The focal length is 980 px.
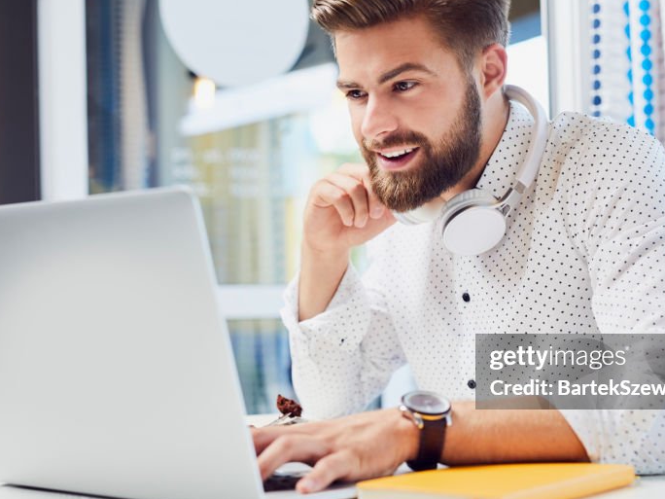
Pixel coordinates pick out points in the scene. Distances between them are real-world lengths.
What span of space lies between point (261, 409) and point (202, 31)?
4.40 ft

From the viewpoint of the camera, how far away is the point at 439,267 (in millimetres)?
1562

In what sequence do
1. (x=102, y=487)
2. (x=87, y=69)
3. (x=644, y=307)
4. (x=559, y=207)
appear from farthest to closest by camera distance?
(x=87, y=69) → (x=559, y=207) → (x=644, y=307) → (x=102, y=487)

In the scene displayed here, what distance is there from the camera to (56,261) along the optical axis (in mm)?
845

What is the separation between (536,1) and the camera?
2643 mm

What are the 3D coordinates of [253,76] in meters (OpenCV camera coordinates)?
(-0.28, -0.61, 3.47)

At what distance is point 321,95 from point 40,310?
266 centimetres

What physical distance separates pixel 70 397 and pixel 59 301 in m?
0.09

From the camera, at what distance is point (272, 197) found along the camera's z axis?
11.5 ft

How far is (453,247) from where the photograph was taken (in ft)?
4.47

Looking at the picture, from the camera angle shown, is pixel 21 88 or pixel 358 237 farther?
pixel 21 88

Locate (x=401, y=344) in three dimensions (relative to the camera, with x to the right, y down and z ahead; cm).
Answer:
(11, 16, 162)

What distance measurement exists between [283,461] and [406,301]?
0.75 m

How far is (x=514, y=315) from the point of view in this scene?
4.66 feet

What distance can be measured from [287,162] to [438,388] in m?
2.04

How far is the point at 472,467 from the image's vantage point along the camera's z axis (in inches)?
37.2

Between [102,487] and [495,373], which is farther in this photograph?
[495,373]

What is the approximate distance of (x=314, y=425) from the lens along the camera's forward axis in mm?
946

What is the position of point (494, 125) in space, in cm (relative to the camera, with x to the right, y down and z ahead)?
(25, -19, 152)

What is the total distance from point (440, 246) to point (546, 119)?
27cm

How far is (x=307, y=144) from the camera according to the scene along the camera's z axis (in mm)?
3479

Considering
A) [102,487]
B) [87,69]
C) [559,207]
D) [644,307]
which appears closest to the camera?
[102,487]

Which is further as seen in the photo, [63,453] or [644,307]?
[644,307]
